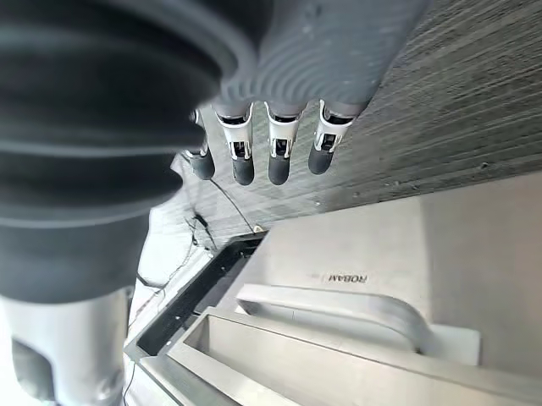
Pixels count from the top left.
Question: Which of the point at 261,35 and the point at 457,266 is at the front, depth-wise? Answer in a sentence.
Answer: The point at 261,35 is nearer the lens.

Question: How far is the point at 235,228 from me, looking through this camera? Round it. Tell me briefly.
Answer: Looks like 122 centimeters.

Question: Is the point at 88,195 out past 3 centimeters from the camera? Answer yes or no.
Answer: yes

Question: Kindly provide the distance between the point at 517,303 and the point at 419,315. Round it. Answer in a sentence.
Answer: That's roughly 7 centimeters.

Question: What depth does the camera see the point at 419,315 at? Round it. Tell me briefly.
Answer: Depth: 18 centimeters.

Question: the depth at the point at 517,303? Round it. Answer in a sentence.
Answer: The depth is 18 centimeters.

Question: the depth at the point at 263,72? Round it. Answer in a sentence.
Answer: The camera is 8 centimeters from the point at 263,72.

